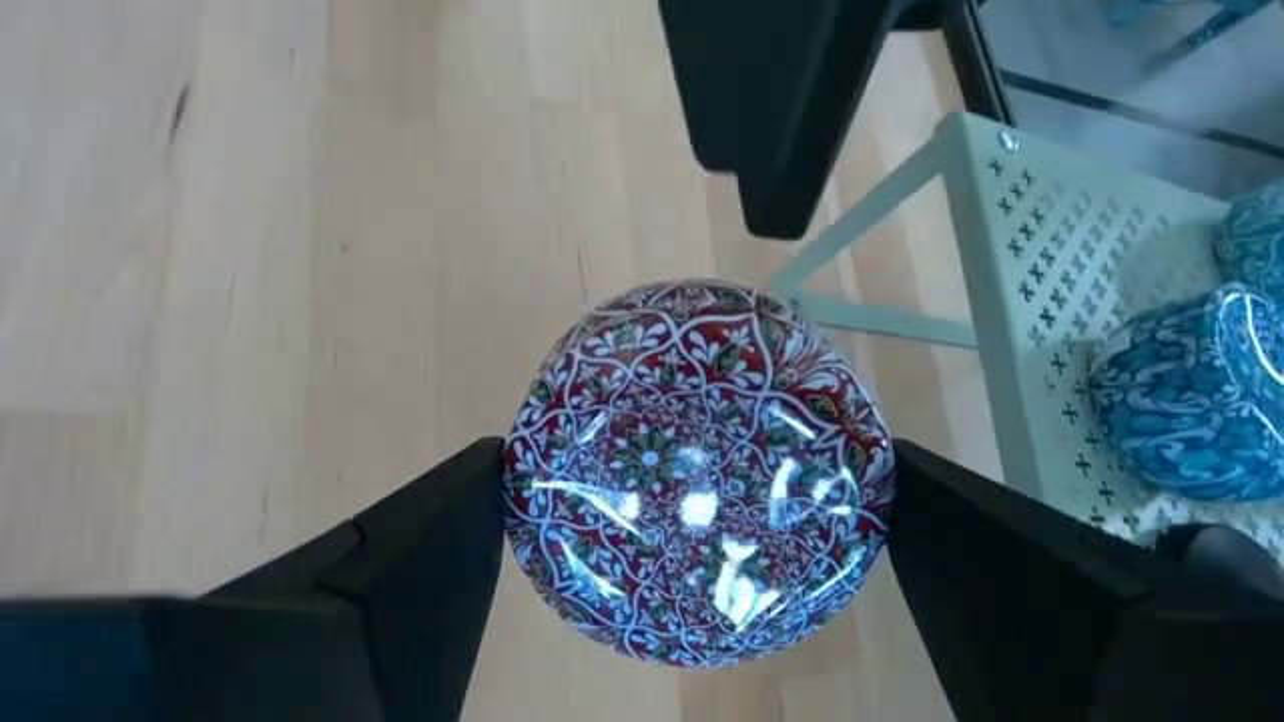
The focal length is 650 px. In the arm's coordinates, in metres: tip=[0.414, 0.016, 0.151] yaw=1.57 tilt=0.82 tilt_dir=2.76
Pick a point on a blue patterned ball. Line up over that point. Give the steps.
Blue patterned ball: pixel (1184, 378)
Going straight down, the gripper lands at: (702, 468)
Offset right in the picture ≈ 0.154 m
Offset up in the picture ≈ 0.039 m
Picture right, in the arm's axes = (cos(yaw), sin(yaw)) = (cos(1.57), sin(1.57)) = (0.001, 1.000)
Picture up, in the arm's axes = (-sin(yaw), cos(yaw)) = (-1.000, 0.001)
Move = offset right * picture right + offset up * picture up = 0.154 * (0.001, 1.000) + 0.039 * (-1.000, 0.001) = (-0.039, 0.154) m
Target = tip + move = (0.414, 0.016) + (-0.039, 0.154) = (0.375, 0.170) m
Length of the move = sqrt((-0.039)^2 + 0.154^2) = 0.159 m
Lined up already (within 0.02 m)? 0.159 >= 0.02, so no
